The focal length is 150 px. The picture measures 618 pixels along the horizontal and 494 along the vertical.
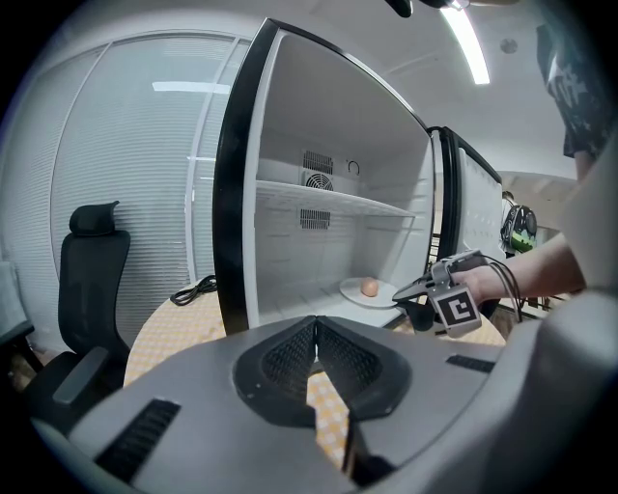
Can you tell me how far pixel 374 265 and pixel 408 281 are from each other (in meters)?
0.114

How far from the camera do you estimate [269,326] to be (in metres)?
0.090

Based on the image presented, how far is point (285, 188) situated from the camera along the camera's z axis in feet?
0.481

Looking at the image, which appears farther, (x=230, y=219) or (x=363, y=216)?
(x=363, y=216)

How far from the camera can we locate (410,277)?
322mm

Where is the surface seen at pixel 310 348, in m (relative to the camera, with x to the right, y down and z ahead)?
(0.000, 0.075, 0.094)

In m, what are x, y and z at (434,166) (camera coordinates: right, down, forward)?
(0.288, -0.188, 0.255)

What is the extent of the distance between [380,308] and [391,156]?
0.394 metres

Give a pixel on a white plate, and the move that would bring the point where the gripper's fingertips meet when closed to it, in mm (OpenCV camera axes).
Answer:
[372, 296], offset (135, 63, 205)

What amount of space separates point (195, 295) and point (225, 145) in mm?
440

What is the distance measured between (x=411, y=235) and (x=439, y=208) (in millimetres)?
93

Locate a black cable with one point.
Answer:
(193, 290)

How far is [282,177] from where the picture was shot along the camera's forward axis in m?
0.307

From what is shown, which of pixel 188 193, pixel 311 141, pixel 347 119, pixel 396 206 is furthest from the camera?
pixel 188 193

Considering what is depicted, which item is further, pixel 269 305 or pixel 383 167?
pixel 383 167

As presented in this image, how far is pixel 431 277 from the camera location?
8.92 inches

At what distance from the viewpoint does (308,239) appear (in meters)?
0.369

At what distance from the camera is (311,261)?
15.00 inches

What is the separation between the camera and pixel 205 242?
0.697m
